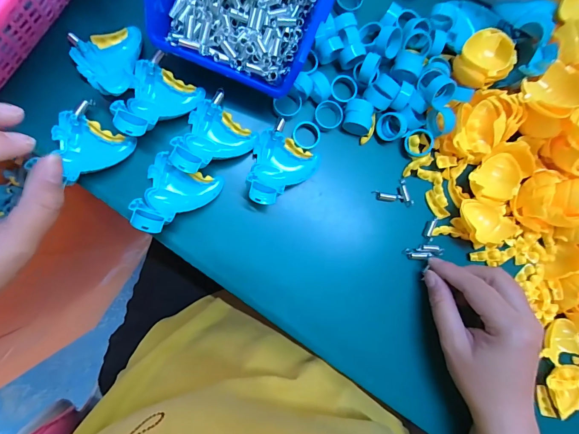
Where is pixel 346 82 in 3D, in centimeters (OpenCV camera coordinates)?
(5.4, -12.8, 31.4)

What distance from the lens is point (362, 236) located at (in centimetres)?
31.7

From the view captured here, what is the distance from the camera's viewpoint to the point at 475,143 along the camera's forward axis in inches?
12.12

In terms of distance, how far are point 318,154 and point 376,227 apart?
3.43 inches

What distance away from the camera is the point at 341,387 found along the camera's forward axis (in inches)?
12.39

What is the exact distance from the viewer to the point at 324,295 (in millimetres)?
319

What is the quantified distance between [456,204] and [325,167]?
0.131 metres

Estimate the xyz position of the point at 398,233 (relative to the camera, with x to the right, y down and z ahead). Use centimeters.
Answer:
(10.3, 1.6, 31.5)

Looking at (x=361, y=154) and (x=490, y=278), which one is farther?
(x=361, y=154)

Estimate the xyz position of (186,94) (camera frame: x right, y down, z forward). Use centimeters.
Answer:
(-9.0, -10.7, 29.1)

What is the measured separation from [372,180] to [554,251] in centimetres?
19.1

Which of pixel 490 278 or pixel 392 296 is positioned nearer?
pixel 490 278

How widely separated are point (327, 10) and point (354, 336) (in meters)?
0.283

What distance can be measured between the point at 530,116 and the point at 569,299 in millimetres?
173

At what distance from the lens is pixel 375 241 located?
31.7 centimetres

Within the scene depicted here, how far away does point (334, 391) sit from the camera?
30.4cm

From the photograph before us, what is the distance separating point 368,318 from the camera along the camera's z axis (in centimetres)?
32.1

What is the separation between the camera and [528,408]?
26.2 cm

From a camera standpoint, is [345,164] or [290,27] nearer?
[290,27]

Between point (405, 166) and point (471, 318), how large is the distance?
0.475 ft

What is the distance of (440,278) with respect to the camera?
0.953 ft
